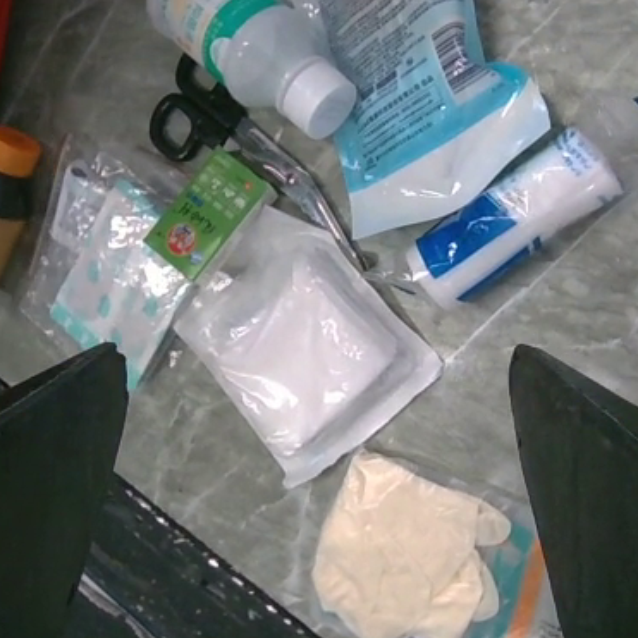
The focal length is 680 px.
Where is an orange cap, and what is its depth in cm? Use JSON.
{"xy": [9, 152], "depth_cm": 36.9}
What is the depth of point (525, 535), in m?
0.28
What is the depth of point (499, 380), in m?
0.28
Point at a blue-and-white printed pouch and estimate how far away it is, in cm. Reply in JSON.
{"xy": [404, 21], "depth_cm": 26.8}
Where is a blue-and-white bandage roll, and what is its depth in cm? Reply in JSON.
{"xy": [516, 210], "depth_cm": 24.9}
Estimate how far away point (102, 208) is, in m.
0.35
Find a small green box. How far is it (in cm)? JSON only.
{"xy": [198, 210], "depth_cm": 31.7}
